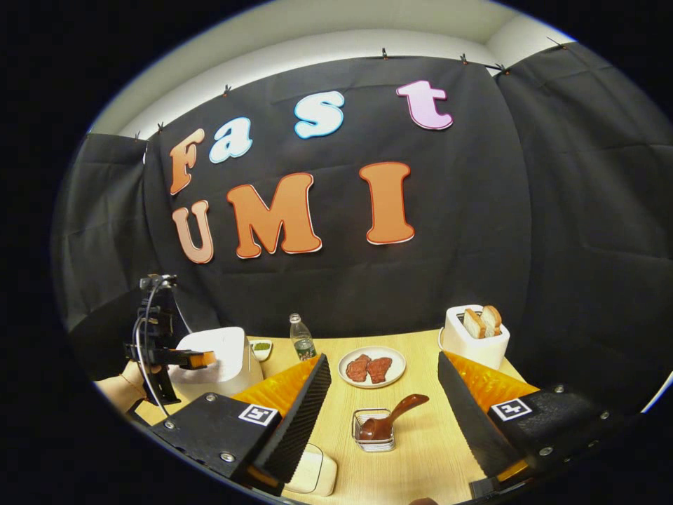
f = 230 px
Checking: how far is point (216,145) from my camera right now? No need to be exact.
Approximately 30in.

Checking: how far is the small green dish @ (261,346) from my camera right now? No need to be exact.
Approximately 30in.

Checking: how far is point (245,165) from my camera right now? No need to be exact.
Approximately 29in.

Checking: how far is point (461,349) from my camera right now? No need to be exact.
Approximately 15in.

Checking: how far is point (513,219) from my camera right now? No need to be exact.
Approximately 23in.

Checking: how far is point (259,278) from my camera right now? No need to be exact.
Approximately 33in.

